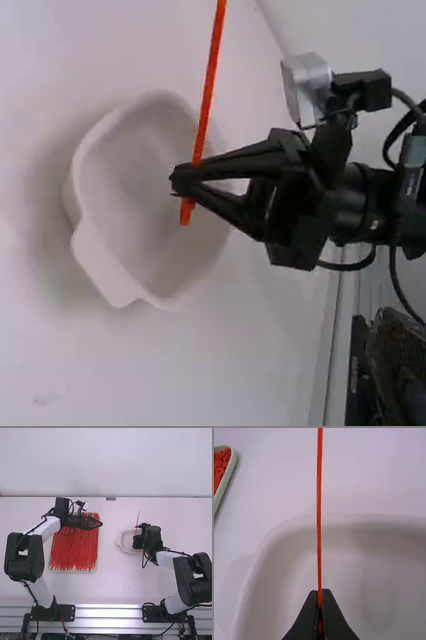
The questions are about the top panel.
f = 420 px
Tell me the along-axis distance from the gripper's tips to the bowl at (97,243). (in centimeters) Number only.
14.2
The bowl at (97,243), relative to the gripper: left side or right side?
left
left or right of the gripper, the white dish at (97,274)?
left
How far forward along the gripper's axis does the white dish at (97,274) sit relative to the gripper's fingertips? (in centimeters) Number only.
12.8
